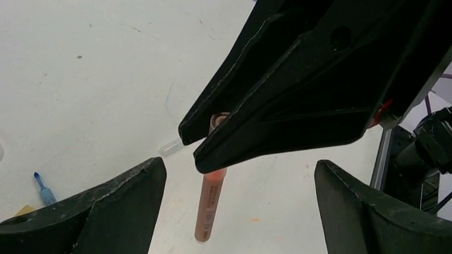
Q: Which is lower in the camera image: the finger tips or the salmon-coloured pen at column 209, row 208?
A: the salmon-coloured pen at column 209, row 208
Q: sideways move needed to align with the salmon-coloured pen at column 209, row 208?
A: left 1.8 centimeters
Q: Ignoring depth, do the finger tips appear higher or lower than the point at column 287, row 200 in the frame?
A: higher
